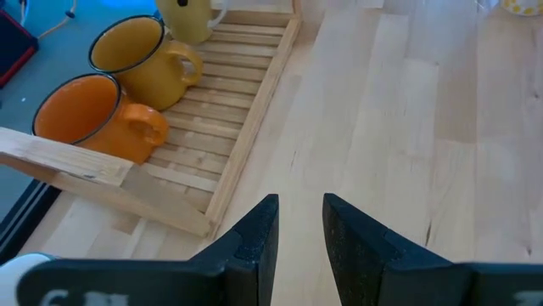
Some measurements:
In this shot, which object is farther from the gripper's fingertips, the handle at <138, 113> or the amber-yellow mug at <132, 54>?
the amber-yellow mug

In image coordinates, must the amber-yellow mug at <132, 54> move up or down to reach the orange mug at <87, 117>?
down

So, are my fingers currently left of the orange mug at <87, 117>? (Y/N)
N

